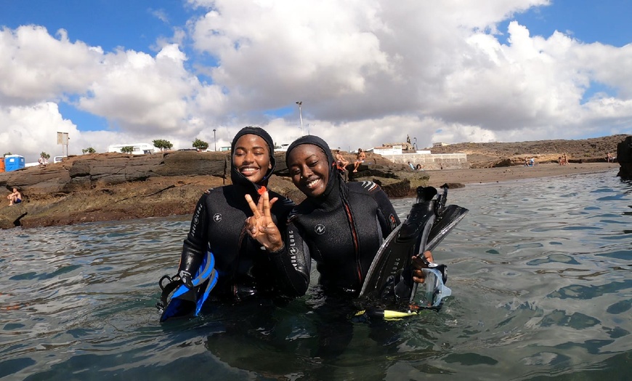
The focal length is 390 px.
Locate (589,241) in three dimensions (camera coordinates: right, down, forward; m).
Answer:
(3.79, 0.70, 5.44)

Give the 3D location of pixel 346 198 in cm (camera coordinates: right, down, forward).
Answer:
(24, 7, 318)

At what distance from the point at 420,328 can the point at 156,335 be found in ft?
6.64

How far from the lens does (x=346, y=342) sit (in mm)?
2672

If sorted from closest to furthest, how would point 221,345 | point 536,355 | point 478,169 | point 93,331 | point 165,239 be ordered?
point 536,355 < point 221,345 < point 93,331 < point 165,239 < point 478,169

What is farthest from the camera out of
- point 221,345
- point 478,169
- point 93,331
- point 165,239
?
point 478,169

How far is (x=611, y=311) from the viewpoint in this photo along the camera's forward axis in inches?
115

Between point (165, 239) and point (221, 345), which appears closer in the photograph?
point (221, 345)

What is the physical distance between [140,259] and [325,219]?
15.1ft

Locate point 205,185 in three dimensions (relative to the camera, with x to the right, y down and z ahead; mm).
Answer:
(-4595, -226, 16297)

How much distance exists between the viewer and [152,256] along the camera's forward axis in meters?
6.73

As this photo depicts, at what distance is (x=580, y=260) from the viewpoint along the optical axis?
448cm

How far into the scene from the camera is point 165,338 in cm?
299

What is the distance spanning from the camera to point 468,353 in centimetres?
244

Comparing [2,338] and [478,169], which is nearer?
[2,338]

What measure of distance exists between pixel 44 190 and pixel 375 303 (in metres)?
18.9

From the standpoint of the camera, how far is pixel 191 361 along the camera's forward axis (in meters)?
2.55

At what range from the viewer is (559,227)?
22.1 ft

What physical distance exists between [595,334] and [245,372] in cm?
226

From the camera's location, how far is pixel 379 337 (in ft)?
8.95

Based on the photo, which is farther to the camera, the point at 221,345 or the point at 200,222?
the point at 200,222

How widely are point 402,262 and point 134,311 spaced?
265 cm

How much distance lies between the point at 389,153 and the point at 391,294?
43.6 meters
